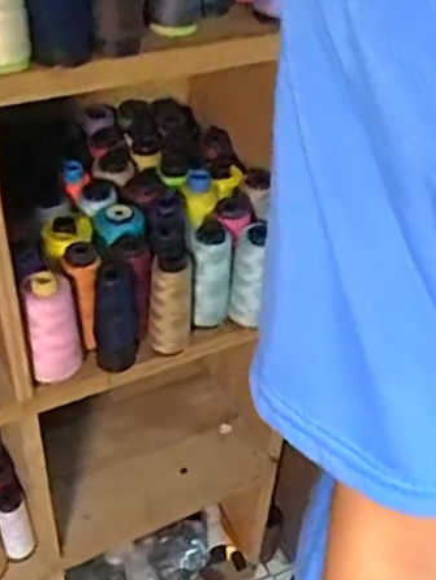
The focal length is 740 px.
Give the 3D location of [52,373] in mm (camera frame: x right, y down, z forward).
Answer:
(-159, 81, 713)

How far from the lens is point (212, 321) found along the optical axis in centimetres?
78.8

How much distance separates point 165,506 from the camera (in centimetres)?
100.3

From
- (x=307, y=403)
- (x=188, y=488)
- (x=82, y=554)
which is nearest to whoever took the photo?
(x=307, y=403)

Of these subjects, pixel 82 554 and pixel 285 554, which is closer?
pixel 82 554

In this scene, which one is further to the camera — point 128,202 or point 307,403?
point 128,202

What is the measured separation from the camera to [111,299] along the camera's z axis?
70.6 cm

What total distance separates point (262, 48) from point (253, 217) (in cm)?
20.5

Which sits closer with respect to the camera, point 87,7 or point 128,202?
point 87,7

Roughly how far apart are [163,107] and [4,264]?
0.40 m

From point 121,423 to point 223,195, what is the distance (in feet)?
1.34

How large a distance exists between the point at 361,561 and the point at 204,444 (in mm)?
807

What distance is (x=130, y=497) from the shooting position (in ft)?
3.28

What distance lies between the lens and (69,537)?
932 mm

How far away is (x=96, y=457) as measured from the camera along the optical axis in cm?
102.6

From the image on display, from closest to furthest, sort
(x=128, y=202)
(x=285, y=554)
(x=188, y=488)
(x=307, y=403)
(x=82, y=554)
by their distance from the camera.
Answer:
(x=307, y=403) → (x=128, y=202) → (x=82, y=554) → (x=188, y=488) → (x=285, y=554)

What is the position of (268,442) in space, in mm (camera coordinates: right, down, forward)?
(74, 225, 1081)

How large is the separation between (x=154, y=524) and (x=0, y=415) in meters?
0.36

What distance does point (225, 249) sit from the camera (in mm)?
742

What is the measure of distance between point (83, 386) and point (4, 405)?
7.8 cm

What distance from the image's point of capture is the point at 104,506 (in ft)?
3.21

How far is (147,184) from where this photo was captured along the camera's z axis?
824mm

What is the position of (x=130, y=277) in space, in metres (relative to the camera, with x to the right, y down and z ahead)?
(-0.082, -0.011, 0.704)
